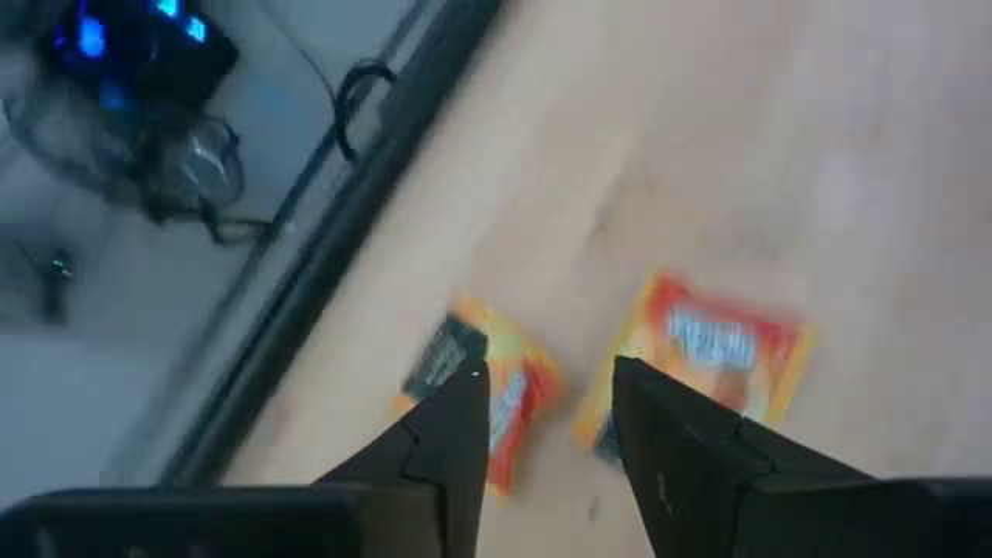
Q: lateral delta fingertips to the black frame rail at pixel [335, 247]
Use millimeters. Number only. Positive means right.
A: -97
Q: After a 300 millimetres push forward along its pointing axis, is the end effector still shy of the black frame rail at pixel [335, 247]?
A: No.
